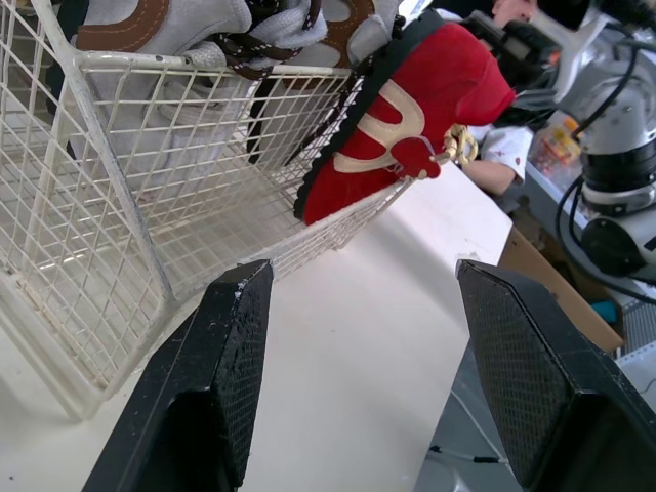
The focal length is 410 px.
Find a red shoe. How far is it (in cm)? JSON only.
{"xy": [449, 82], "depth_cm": 20.8}
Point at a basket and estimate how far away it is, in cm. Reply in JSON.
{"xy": [203, 214], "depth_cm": 30.1}
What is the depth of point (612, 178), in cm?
35.8
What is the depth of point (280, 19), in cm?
14.4
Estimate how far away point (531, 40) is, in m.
0.259
